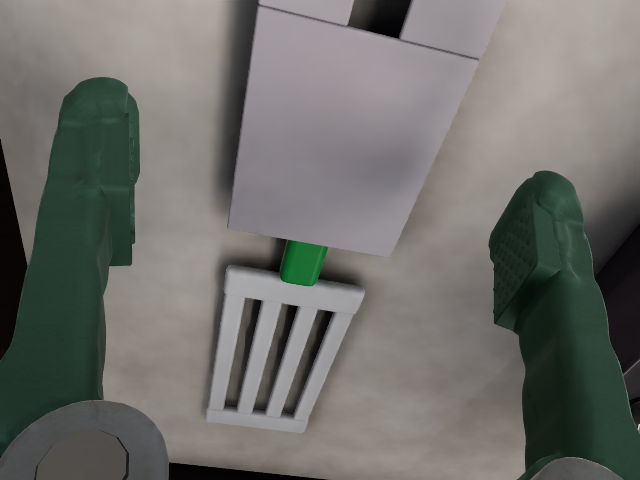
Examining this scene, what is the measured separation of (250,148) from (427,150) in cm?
6.3

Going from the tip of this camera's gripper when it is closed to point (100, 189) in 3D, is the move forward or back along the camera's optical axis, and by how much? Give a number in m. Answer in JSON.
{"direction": "back", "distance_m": 0.043}

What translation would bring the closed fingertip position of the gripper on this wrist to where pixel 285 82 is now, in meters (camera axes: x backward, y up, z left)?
(-0.021, 0.032, 0.014)

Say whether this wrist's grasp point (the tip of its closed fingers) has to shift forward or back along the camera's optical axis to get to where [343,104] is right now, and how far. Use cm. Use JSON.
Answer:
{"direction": "forward", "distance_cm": 2.6}

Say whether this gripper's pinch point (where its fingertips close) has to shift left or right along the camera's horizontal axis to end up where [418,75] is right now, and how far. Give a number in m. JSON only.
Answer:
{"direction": "right", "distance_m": 0.028}

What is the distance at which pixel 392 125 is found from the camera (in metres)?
0.165

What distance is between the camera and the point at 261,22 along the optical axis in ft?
0.471

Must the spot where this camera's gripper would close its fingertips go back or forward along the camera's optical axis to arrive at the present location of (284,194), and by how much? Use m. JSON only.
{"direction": "forward", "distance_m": 0.051}

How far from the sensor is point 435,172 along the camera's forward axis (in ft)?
0.644

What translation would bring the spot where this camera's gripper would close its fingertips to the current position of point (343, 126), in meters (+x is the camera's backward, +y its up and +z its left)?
(-0.032, 0.020, -0.005)

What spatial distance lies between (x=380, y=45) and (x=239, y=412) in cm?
23.8

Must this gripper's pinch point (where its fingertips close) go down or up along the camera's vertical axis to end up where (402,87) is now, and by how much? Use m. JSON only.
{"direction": "up", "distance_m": 0.030}

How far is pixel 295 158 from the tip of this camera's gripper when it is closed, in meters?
0.043

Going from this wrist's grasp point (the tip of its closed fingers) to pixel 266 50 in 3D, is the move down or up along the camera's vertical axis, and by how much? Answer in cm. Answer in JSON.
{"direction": "up", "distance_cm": 3.9}

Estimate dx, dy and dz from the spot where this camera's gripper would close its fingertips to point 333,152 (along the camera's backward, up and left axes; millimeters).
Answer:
(-38, 12, -2)

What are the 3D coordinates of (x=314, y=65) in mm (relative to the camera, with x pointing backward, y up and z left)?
(-152, 55, 2)

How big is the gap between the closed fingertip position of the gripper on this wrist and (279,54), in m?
0.044

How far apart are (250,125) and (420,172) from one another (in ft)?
0.209

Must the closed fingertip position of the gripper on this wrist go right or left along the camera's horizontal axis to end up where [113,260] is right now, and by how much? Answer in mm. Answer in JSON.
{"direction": "left", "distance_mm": 47}

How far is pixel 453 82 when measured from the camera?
155 millimetres
